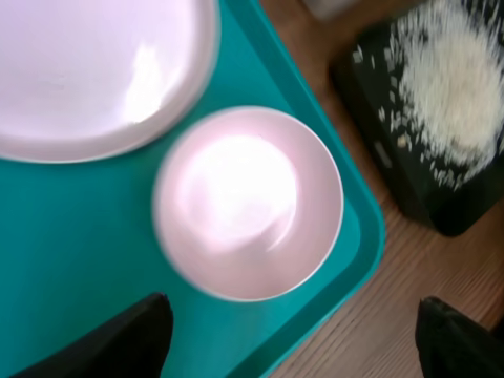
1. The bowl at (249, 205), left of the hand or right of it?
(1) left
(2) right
1
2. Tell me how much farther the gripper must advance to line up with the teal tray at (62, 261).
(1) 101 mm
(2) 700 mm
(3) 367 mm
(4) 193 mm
1
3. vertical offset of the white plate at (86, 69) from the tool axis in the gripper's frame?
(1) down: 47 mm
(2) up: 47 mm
2
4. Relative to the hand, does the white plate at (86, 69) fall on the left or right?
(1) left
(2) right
1
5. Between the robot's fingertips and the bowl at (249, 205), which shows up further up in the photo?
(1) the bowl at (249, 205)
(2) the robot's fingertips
1
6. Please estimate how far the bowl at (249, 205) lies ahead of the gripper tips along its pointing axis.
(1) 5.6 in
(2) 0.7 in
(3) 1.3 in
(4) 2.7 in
1
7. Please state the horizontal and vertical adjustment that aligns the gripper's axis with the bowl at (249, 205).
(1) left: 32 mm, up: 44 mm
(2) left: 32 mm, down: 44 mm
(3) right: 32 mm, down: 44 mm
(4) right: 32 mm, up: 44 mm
2
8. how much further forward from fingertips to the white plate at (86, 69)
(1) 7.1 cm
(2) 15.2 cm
2
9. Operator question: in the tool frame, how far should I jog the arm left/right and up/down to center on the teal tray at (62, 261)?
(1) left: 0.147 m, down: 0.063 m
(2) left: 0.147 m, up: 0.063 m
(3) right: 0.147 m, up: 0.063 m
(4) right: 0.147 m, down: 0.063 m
1
